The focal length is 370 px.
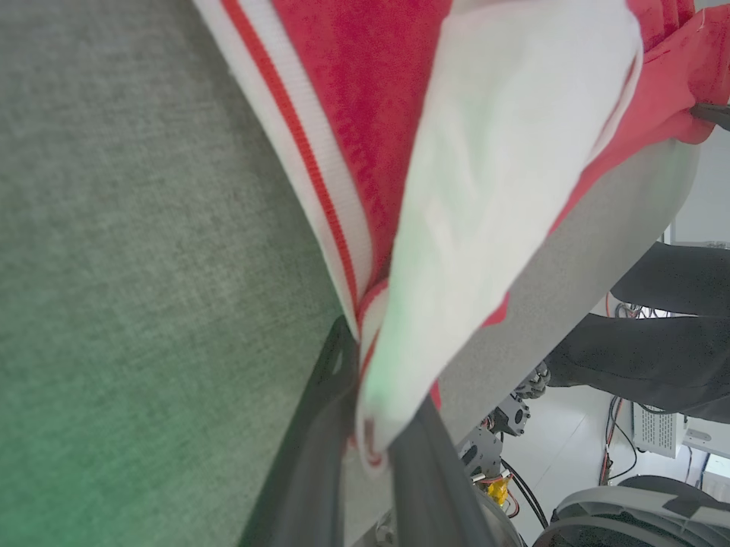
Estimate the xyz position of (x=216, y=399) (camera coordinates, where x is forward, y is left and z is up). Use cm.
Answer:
(10.7, 4.2, -3.5)

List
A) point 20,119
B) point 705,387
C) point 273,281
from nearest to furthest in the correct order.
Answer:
point 20,119 → point 273,281 → point 705,387

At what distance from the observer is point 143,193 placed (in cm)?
8.7

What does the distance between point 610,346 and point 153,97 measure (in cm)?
87.6

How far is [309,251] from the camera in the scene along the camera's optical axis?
114mm

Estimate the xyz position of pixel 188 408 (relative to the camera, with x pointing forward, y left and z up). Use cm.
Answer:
(10.3, 4.7, -3.7)

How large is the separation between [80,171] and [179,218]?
0.072ft

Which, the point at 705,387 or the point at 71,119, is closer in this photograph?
the point at 71,119

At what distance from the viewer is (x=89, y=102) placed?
7.9 cm

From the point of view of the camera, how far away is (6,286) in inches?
3.00

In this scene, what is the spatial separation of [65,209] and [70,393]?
0.137 feet

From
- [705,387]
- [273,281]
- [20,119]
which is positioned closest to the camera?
[20,119]

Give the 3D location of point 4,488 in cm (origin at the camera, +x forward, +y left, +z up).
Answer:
(8.1, 8.0, -4.8)

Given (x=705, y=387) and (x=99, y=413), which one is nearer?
(x=99, y=413)

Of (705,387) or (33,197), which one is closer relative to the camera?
(33,197)

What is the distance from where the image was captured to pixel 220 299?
10.1 centimetres

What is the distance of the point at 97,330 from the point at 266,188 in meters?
0.053

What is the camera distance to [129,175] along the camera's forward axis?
8.5 cm

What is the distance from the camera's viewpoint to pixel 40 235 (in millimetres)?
78

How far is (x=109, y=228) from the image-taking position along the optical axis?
8.5cm

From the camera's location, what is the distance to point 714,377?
64.8 cm

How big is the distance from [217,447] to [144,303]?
0.159ft
